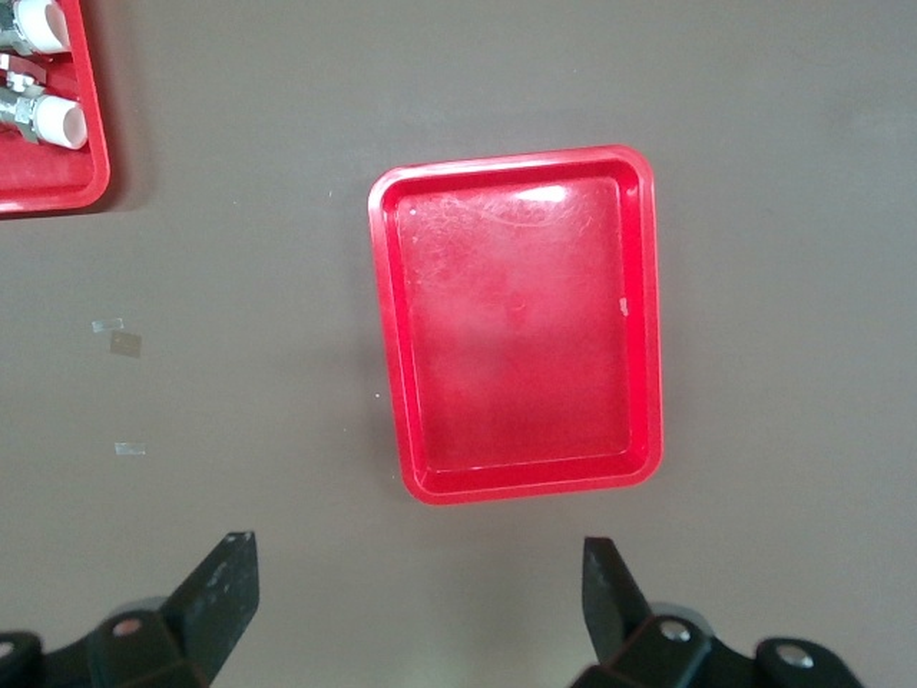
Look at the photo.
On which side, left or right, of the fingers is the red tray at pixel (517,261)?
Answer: I'd say right.
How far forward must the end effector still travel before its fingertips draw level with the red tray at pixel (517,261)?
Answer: Roughly 0.400 metres ahead of the tips.
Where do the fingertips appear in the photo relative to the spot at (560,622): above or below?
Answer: In the photo, the fingertips are above the spot at (560,622).
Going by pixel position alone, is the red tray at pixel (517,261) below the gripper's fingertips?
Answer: No.
